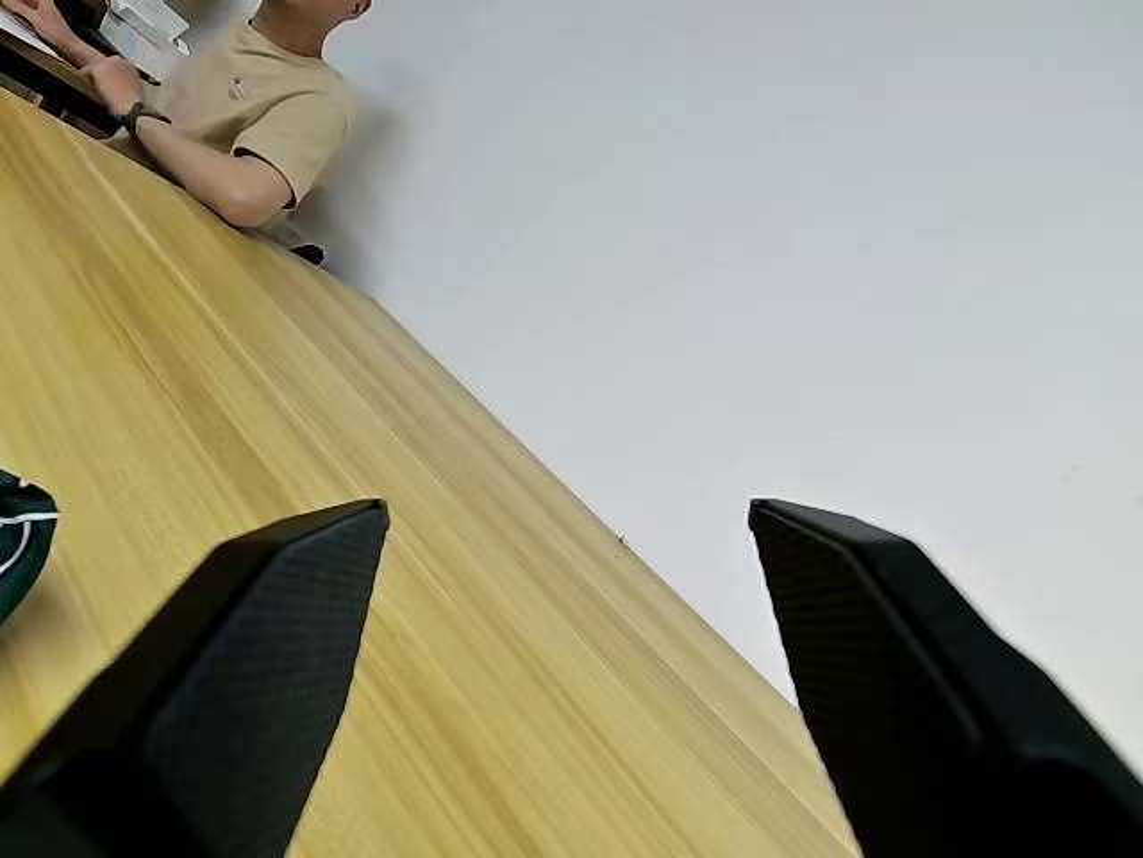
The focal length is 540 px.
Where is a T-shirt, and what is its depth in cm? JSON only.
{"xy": [243, 97], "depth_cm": 82.7}
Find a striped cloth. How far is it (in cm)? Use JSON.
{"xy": [29, 513], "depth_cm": 16.4}
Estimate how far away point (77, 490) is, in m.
0.24
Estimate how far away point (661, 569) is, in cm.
71.1
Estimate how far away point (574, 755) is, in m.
0.32
